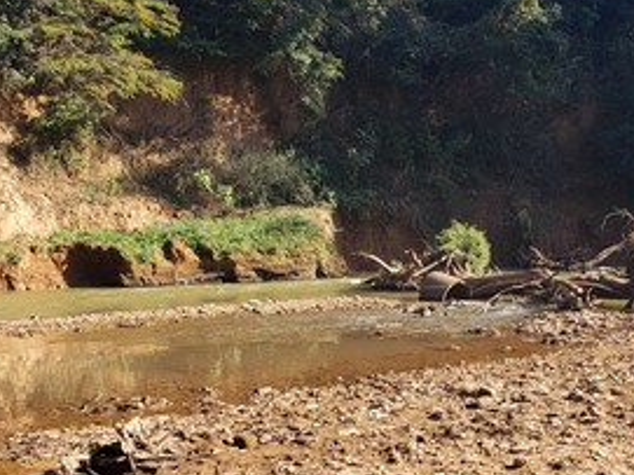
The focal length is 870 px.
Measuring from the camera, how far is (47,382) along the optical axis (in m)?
10.6

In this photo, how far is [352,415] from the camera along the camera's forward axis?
299 inches

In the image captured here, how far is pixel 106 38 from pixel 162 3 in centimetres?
209

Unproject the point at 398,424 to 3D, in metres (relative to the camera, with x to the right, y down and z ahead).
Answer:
(0.68, 1.55, 7.06)

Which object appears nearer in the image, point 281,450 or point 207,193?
point 281,450

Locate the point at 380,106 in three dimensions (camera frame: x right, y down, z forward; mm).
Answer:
(2524, -5078, 34494)

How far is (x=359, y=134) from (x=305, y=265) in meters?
7.50

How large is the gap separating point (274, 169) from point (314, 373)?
1869 cm

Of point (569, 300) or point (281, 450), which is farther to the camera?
point (569, 300)

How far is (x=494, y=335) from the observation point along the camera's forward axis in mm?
13481

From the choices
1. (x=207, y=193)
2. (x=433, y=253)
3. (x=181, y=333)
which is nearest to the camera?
(x=181, y=333)

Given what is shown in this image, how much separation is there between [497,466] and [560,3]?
32.2 metres

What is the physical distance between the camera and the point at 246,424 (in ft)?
24.5

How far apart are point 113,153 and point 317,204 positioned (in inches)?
260

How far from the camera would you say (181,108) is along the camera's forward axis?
3036cm

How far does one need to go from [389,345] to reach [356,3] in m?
21.4

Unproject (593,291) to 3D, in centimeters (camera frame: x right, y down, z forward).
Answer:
(572, 111, 1754)

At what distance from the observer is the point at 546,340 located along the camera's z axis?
12.7 m

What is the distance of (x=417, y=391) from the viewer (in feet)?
28.0

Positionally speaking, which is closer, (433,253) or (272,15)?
(433,253)

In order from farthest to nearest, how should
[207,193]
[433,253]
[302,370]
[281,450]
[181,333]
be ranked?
[207,193]
[433,253]
[181,333]
[302,370]
[281,450]

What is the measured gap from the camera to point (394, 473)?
17.8 feet

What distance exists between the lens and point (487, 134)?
34866 mm
